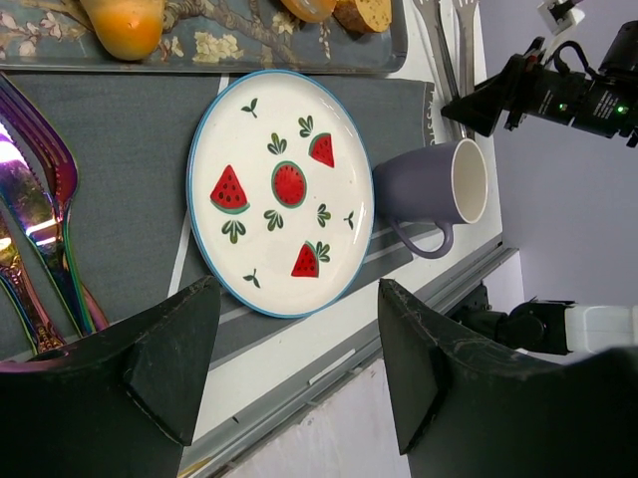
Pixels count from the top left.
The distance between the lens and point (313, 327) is 15 in.
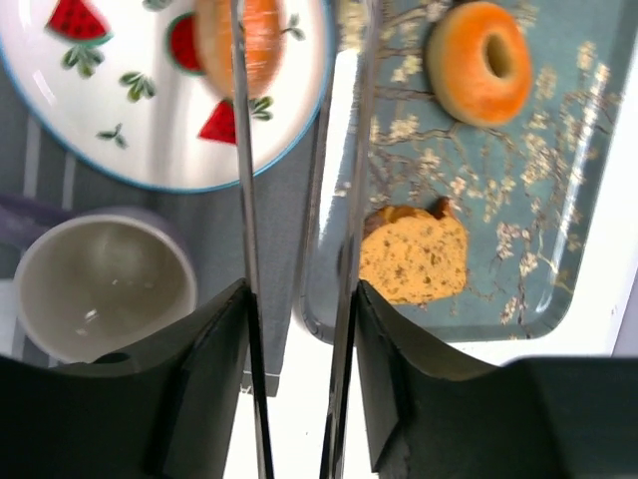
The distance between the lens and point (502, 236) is 15 in.
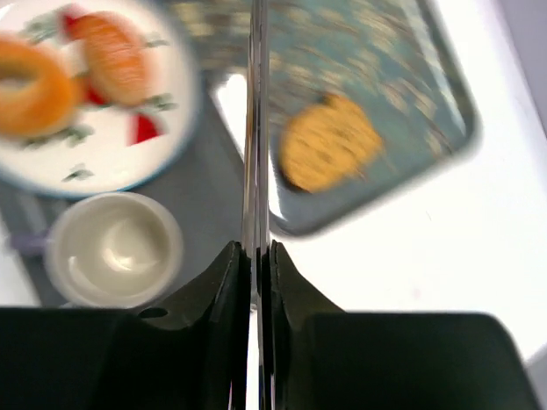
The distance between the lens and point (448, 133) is 17 in.
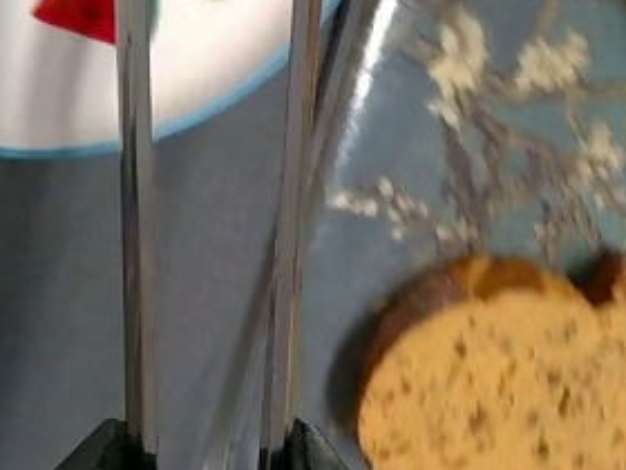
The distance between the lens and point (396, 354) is 11 in.
